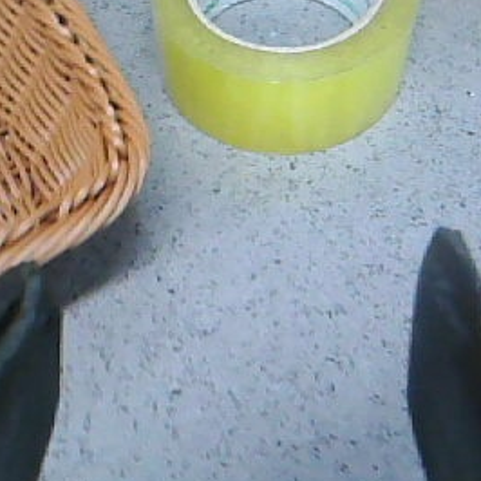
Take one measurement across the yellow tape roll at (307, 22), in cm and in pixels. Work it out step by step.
Real span ≈ 10.0 cm
Opposite edges: (156, 22), (413, 22)
Span in pixels = 413 − 156 = 257 px
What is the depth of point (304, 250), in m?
0.34
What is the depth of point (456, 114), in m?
0.38
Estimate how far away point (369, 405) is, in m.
0.30
